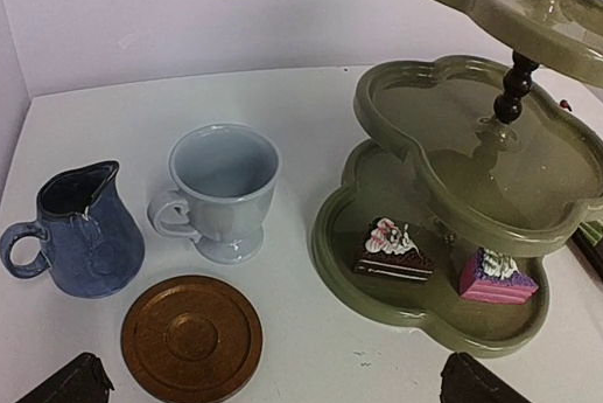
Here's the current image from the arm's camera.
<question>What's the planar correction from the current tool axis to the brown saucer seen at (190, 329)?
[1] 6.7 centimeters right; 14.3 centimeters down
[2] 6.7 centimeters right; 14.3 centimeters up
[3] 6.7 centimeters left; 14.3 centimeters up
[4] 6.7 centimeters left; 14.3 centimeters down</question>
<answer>4</answer>
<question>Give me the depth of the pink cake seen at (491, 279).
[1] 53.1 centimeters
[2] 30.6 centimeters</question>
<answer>2</answer>
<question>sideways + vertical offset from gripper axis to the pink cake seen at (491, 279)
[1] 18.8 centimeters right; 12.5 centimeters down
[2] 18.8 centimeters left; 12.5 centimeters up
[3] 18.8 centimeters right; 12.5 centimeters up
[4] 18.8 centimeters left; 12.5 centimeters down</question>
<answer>1</answer>
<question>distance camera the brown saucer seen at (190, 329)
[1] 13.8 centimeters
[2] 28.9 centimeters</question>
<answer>2</answer>
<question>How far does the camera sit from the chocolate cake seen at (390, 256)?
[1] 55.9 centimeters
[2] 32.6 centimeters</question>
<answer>2</answer>
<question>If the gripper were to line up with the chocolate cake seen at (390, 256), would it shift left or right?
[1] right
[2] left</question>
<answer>1</answer>
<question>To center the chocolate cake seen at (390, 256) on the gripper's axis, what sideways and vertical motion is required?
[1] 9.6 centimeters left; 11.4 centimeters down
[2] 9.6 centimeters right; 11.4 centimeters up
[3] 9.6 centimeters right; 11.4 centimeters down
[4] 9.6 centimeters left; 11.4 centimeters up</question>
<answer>3</answer>
